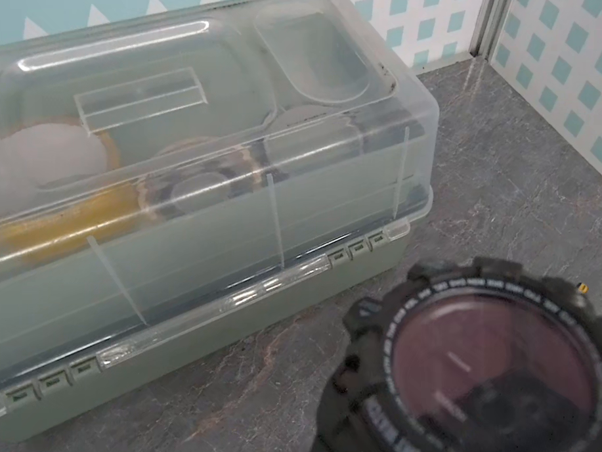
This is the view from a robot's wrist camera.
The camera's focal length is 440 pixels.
Input: What is the distance between the camera and the surface at x=55, y=358 in mm? Reply in plain English.
Output: In camera coordinates, the surface at x=55, y=358 has a depth of 323 mm.
Input: What is the distance between the camera and the surface at x=322, y=447 in mm? Reply in plain English.
Output: The surface at x=322, y=447 appears at a camera distance of 85 mm.
Input: Say the depth of the surface at x=525, y=71. (in mm) Reply in plain English.
Output: The camera sees the surface at x=525, y=71 at a depth of 714 mm.
Input: How much distance separates the camera from the surface at x=347, y=228 in mm? Reply in plain English.
Output: The scene depth at the surface at x=347, y=228 is 374 mm.
